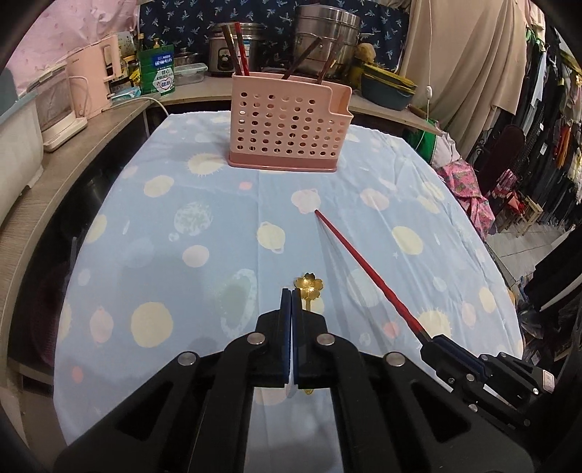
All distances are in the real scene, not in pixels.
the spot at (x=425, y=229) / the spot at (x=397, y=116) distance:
0.58 meters
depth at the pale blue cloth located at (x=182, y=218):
0.25 meters
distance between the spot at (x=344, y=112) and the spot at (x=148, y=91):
0.64 meters
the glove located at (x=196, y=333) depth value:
not in frame
